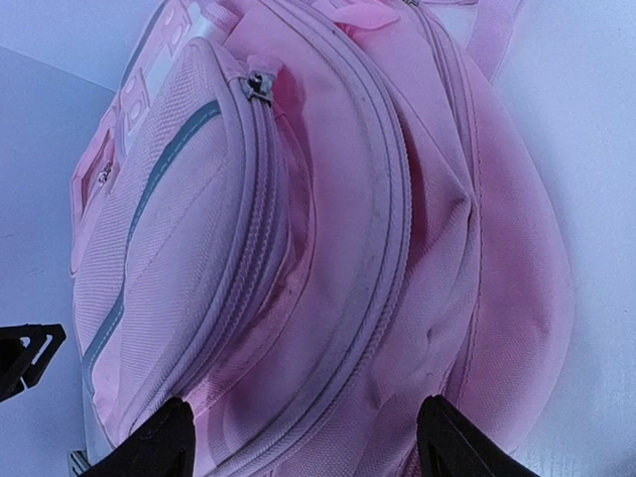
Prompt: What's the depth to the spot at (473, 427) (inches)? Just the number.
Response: 2.8

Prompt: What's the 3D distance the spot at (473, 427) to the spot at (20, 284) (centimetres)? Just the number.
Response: 66.3

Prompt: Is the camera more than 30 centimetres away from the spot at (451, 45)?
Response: No

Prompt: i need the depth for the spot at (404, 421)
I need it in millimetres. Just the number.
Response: 105

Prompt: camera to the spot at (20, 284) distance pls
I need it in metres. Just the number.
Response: 0.441

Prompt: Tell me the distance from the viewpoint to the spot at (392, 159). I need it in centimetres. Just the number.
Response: 10.3

